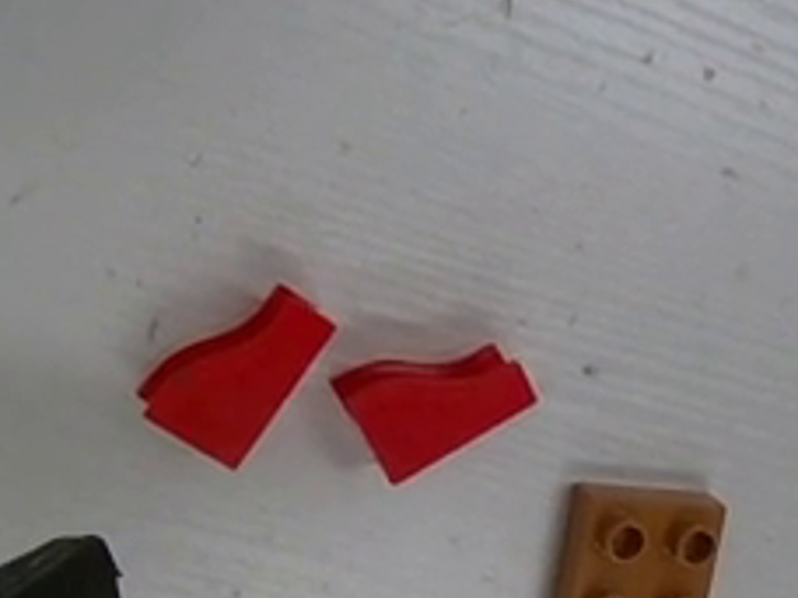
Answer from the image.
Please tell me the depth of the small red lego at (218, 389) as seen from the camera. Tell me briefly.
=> I'd estimate 23.6 cm.
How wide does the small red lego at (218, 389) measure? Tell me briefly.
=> Best guess: 1.8 cm.
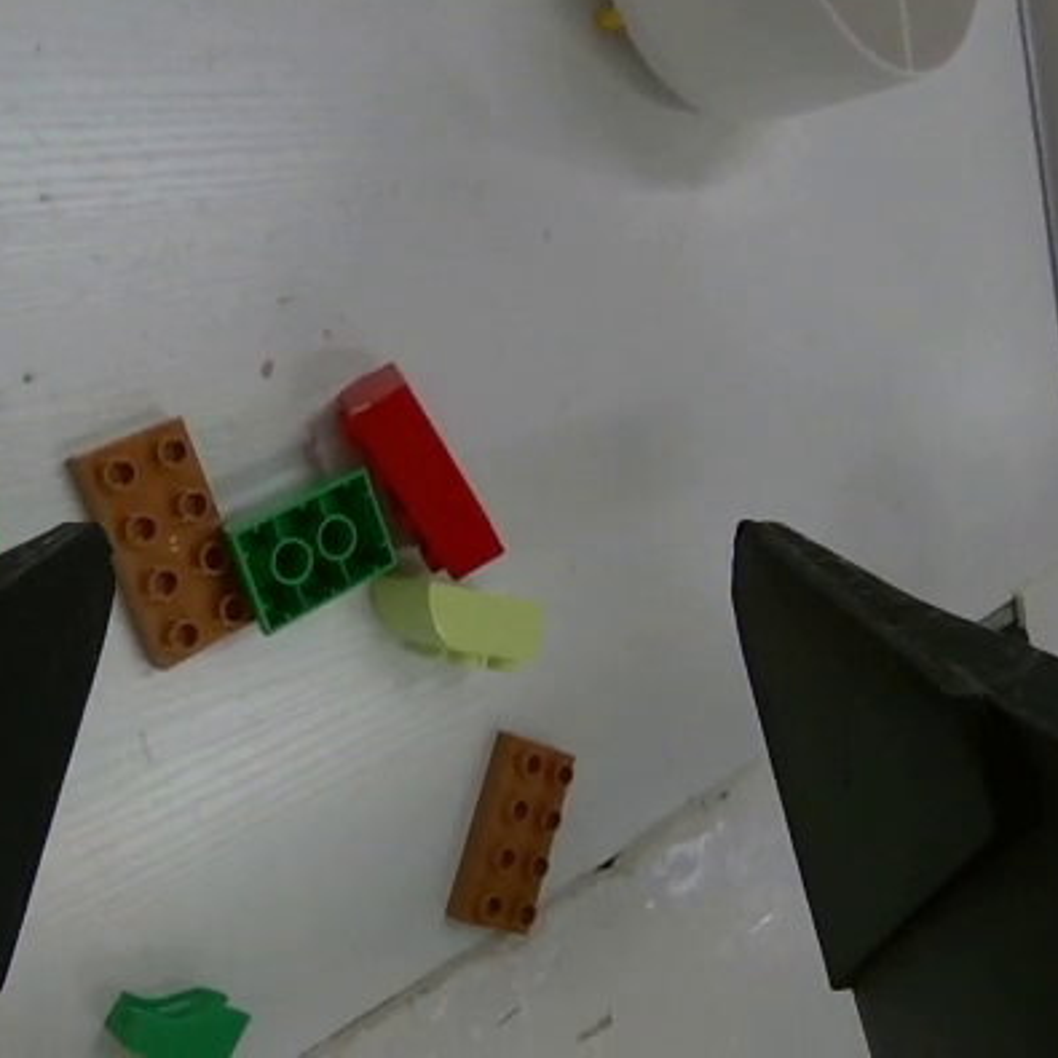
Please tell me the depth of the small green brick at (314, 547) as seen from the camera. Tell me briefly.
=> I'd estimate 30.4 cm.
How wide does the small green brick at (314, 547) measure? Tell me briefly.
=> Best guess: 3.2 cm.
